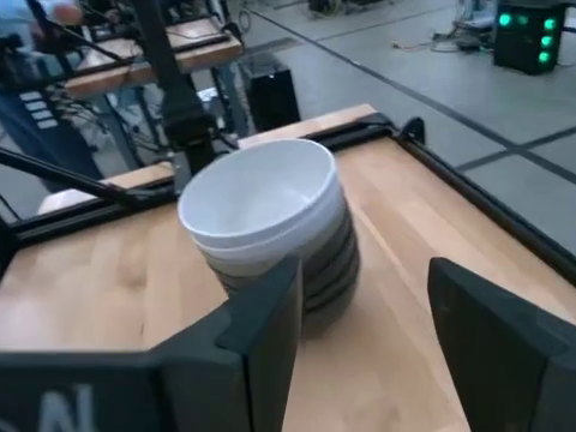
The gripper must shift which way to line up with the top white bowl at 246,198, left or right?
Left
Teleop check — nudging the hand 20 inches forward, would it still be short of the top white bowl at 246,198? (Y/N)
N
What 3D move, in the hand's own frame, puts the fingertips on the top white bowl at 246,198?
3.7 inches to the left, 2.9 inches down, 11.7 inches forward
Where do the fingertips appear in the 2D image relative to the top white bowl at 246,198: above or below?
Below
